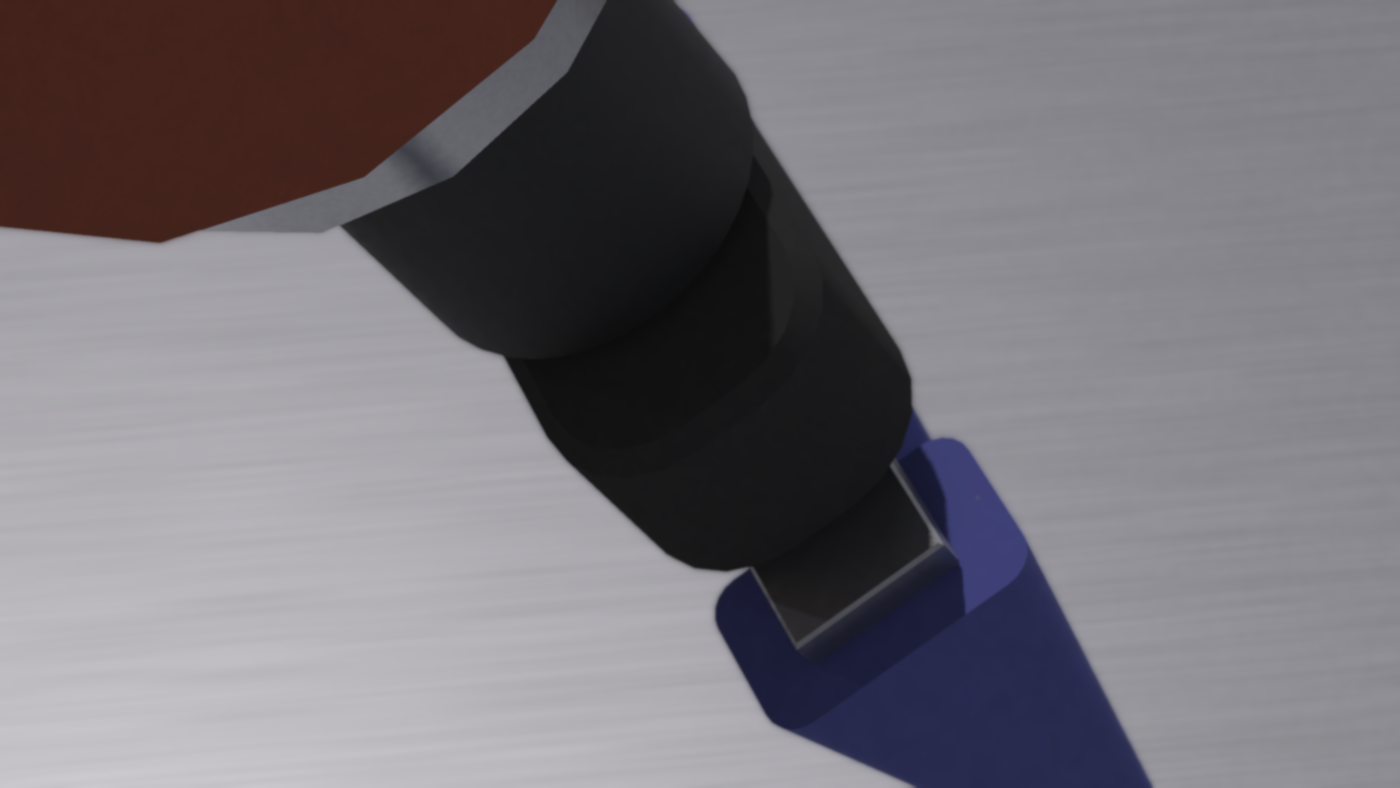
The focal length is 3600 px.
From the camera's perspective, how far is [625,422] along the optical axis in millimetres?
437

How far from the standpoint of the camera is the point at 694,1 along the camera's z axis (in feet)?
4.167

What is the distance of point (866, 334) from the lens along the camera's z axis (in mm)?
446

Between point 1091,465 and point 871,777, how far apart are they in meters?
0.150

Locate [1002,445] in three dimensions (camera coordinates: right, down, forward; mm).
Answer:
(89, 15, 1055)

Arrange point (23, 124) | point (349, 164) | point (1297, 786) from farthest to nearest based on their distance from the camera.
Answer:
point (1297, 786), point (349, 164), point (23, 124)

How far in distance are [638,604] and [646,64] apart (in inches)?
23.06

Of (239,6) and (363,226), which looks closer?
(239,6)

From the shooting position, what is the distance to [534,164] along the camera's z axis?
413 millimetres

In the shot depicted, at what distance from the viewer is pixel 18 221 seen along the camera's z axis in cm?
33.7

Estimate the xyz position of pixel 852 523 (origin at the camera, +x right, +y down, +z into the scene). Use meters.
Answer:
(0.019, 0.016, 0.455)

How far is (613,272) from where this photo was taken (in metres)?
0.431

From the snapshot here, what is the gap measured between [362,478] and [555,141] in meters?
0.643

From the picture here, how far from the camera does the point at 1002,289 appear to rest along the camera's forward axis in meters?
1.120

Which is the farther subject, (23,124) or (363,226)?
(363,226)

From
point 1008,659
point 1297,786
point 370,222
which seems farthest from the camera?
point 1297,786

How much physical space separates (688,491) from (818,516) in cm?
2.1

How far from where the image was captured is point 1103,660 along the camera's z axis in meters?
0.975

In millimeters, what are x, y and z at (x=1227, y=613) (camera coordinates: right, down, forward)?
(145, 60, 990)

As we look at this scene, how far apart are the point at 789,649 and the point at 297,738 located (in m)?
0.516

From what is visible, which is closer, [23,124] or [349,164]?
[23,124]

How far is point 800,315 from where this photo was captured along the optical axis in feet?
1.422

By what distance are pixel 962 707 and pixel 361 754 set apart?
500 millimetres
